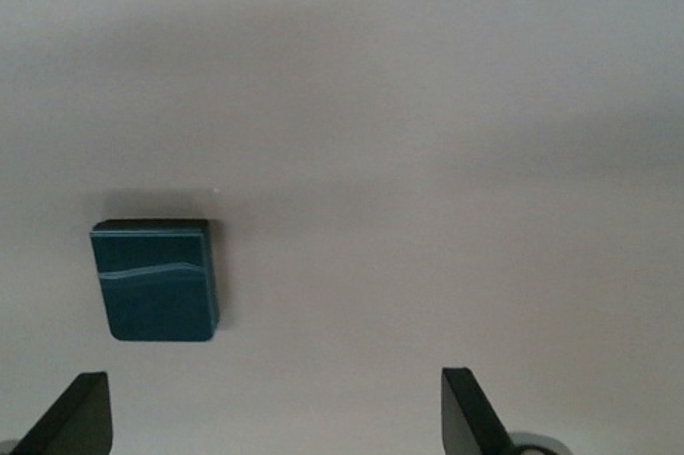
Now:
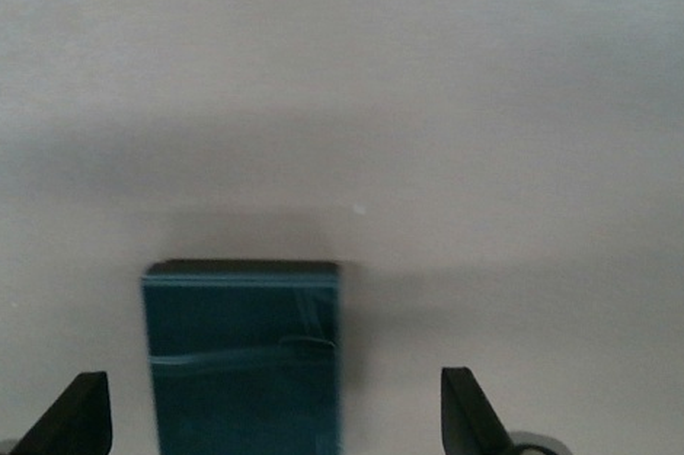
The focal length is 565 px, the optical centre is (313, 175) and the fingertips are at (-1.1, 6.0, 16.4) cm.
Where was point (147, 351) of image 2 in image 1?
[99, 272]
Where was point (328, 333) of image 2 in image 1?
[201, 262]
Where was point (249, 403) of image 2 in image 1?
[160, 300]
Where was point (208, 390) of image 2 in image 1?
[135, 293]
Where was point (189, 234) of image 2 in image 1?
[118, 205]
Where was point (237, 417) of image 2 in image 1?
[153, 308]
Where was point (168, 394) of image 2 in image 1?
[111, 297]
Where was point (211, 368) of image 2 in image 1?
[137, 281]
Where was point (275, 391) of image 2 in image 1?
[174, 293]
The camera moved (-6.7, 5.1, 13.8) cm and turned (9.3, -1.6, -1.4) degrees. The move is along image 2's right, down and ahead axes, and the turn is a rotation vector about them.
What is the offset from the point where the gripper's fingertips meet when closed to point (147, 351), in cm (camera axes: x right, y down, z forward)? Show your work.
In image 1: (99, 272)
Lens distortion: small
Corrected for the turn = (99, 272) rotated by (-9.3, 1.6, 1.4) degrees = (105, 363)
Shift in x = 105 - 147 = -42 px
Pixels from centre = 105 - 313 = -208 px
Depth = (focal length * move right - pixels from centre * move ahead) / shift = (565 * (-6.7) - (-208) * 13.8) / (-42) = (-3785.5 - (-2870.4)) / (-42) = -915.1 / (-42) = 21.8 cm
Right of the camera = (x - centre x) * depth / focal length = (147 - 313) * 21.8 / 565 = -6.4 cm
Down from the camera = (y - centre y) * depth / focal length = (351 - 175) * 21.8 / 565 = 6.8 cm
From the fingertips = (right, down, depth) - fingertips = (-6.4, 6.8, 21.8) - (-1.1, 6.0, 16.4) = (-5.3, 0.8, 5.4) cm
Between the fingers? no
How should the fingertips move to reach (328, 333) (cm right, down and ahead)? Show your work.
In image 1: (201, 262)
Lens distortion: small
Corrected for the turn = (201, 262) rotated by (-9.3, 1.6, 1.4) degrees = (210, 356)
Shift in x = 210 - 328 = -118 px
Pixels from centre = 210 - 313 = -103 px
Depth = (focal length * move right - pixels from centre * move ahead) / shift = (565 * (-6.7) - (-103) * 13.8) / (-118) = (-3785.5 - (-1421.4)) / (-118) = -2364.1 / (-118) = 20.0 cm
Right of the camera = (x - centre x) * depth / focal length = (328 - 313) * 20.0 / 565 = 0.5 cm
Down from the camera = (y - centre y) * depth / focal length = (333 - 175) * 20.0 / 565 = 5.6 cm
From the fingertips = (right, down, depth) - fingertips = (0.5, 5.6, 20.0) - (-1.1, 6.0, 16.4) = (1.6, -0.4, 3.6) cm
Between the fingers? no
